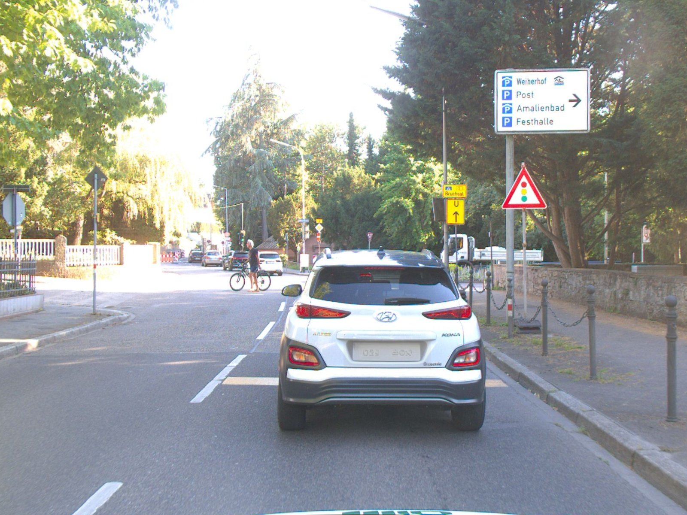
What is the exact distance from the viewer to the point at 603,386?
24.5 feet

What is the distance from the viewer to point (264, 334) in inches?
512

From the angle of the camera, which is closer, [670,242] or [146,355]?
[146,355]

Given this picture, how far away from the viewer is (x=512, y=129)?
1365 cm

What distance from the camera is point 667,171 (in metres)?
13.3

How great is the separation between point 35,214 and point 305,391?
2690 cm

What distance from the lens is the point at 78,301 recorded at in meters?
21.2

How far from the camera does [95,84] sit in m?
18.6

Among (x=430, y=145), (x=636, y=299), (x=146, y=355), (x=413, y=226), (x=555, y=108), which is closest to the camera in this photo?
(x=146, y=355)

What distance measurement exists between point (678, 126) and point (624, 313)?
391cm

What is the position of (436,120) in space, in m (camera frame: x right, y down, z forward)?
(3.06, -4.31, 22.80)

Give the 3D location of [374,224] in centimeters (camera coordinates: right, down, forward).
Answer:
(271, -277, 6009)

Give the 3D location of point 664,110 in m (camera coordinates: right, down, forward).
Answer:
(5.92, -2.58, 12.61)

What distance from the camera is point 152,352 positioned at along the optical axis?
1082cm

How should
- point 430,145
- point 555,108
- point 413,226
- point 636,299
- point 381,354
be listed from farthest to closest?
point 413,226 → point 430,145 → point 636,299 → point 555,108 → point 381,354

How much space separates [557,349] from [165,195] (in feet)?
80.2

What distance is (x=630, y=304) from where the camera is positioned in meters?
14.9

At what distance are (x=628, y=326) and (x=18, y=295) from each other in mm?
13254

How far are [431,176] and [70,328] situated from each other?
4513 cm

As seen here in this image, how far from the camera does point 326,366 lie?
5387mm

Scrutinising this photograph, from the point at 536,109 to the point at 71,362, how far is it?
9.47 meters

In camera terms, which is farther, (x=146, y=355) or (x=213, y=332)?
(x=213, y=332)
